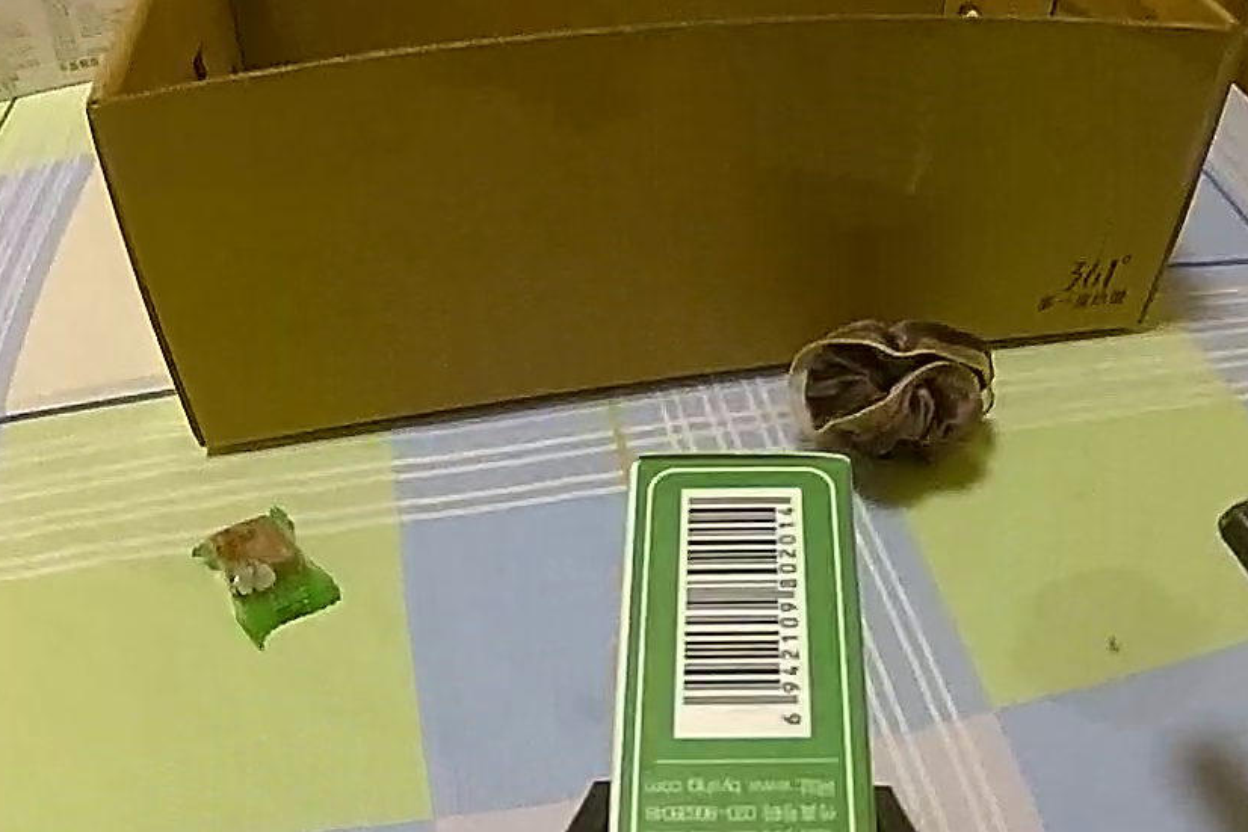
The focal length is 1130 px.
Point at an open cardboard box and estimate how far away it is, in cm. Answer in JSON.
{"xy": [656, 227], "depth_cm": 31.1}
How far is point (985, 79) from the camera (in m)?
0.297
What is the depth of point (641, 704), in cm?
13.0
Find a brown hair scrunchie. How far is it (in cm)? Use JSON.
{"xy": [896, 385], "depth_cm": 32.6}
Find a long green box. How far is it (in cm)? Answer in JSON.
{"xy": [741, 727], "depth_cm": 12.9}
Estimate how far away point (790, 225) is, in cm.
32.2
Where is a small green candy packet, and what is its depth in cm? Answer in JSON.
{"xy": [266, 573], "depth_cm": 29.0}
